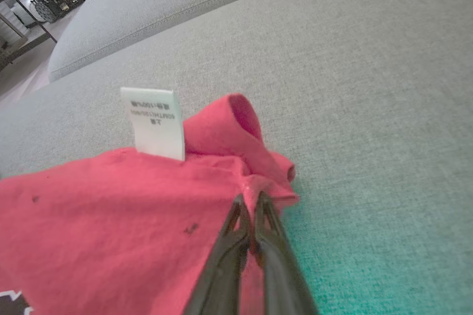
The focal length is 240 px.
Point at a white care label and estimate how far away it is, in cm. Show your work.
Position in the image: (153, 121)
Endpoints: (151, 88), (154, 154)
Span in pixels = sqrt((154 - 151)**2 + (154 - 88)**2) = 66 px
Physical span ~ 3.1 cm
Distance = focal length * physical span / span in pixels = 240 * 3.1 / 66 = 11.3 cm
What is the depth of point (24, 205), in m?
0.107
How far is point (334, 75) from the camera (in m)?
0.163
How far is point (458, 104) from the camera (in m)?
0.129
